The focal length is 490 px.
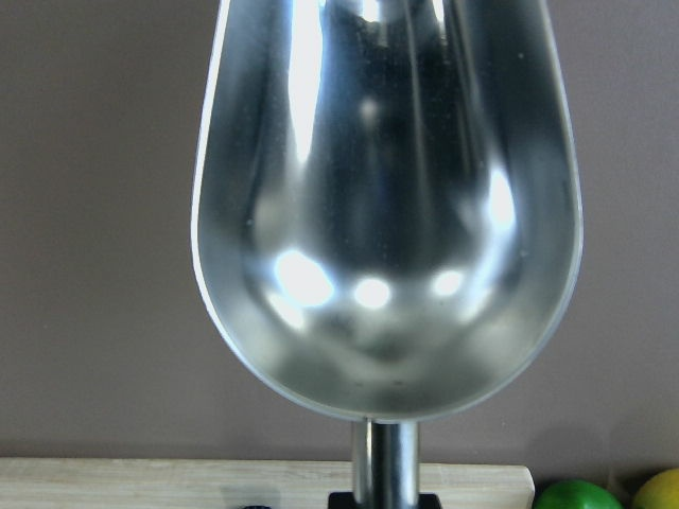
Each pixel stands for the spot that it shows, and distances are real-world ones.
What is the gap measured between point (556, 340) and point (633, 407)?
0.206ft

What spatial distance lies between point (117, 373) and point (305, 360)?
166mm

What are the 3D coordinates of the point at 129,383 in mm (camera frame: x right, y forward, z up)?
(-112, 262, -70)

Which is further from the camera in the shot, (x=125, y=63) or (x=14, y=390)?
(x=14, y=390)

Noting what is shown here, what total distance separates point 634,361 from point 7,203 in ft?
1.02

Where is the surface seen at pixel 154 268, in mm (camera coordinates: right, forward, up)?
(-89, 234, -8)

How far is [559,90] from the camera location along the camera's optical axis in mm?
157

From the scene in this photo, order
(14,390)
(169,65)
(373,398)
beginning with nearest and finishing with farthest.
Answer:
(373,398)
(169,65)
(14,390)

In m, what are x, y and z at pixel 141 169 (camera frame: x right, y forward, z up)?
(-0.087, 0.215, 0.037)

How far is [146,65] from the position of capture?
19.7 cm

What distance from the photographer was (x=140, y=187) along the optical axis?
218 millimetres

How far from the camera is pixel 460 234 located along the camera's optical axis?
0.15 m

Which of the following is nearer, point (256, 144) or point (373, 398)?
point (373, 398)

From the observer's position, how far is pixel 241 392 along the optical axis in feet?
0.86

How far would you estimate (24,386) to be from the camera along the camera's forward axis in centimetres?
26.5

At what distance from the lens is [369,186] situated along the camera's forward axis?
15.4cm

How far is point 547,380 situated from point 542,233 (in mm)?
135

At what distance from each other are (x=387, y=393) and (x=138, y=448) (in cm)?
21.1

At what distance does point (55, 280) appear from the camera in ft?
0.78

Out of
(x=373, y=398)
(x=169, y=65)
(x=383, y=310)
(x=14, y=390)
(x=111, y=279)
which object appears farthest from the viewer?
(x=14, y=390)

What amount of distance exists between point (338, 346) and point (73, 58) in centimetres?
16.0

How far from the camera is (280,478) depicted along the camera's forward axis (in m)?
0.27

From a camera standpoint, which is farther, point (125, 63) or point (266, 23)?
point (125, 63)
